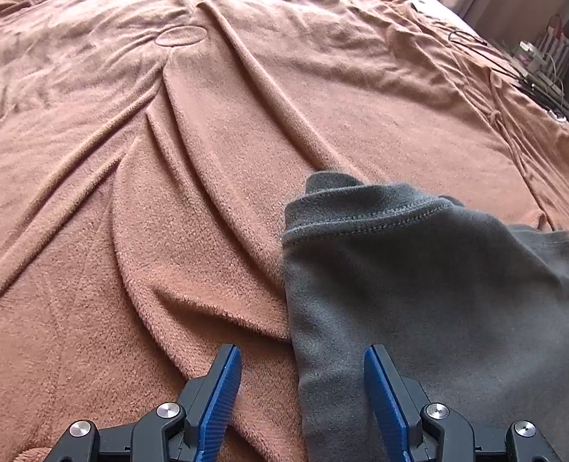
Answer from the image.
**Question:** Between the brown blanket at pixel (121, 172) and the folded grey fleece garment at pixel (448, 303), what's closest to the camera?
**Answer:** folded grey fleece garment

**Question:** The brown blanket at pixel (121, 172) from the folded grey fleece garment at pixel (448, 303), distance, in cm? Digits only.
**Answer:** 21.1

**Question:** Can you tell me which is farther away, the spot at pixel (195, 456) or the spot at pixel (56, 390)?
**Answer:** spot at pixel (56, 390)

